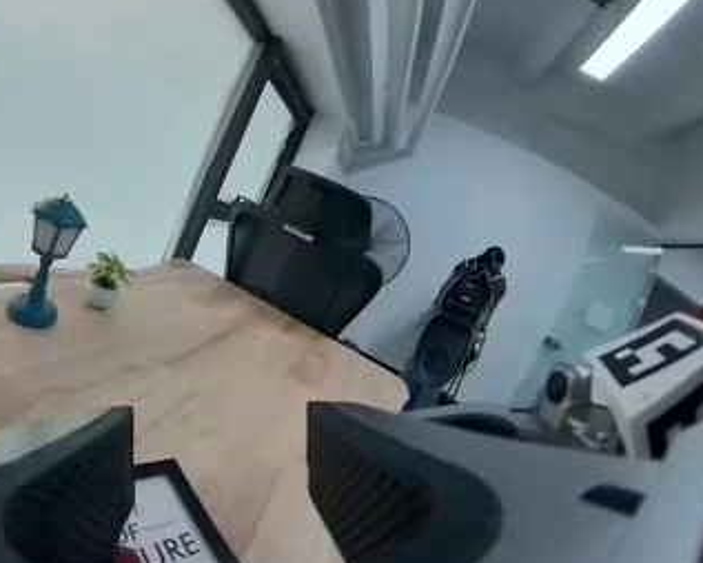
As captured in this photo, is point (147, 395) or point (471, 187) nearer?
point (147, 395)

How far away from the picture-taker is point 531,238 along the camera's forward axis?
3058mm

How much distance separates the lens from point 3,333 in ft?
0.852

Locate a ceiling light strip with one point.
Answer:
(650, 16)

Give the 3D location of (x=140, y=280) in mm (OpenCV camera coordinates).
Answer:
(-471, 8, 653)

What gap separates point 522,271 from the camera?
307.0 cm

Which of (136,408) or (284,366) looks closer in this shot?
(136,408)

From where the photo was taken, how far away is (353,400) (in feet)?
2.302

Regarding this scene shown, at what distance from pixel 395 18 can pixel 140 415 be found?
5.333 feet

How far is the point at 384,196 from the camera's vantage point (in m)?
3.044

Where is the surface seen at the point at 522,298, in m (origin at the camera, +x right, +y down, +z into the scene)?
(1.521, 0.164, 3.081)

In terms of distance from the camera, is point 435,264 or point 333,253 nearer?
point 333,253

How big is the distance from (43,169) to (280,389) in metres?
0.817

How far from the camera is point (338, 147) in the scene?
2.208 m

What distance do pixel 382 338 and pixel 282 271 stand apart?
2215 mm

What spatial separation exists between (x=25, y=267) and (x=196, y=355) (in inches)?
14.34

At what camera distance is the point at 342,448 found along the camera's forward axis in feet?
0.276

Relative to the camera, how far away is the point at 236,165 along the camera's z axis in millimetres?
1592
